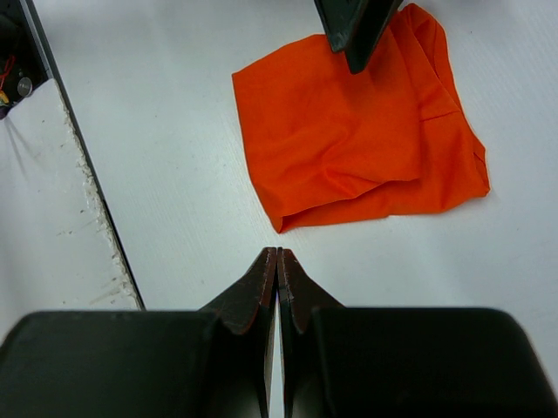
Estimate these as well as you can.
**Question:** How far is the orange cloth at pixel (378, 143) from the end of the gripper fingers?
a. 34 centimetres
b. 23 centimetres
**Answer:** b.

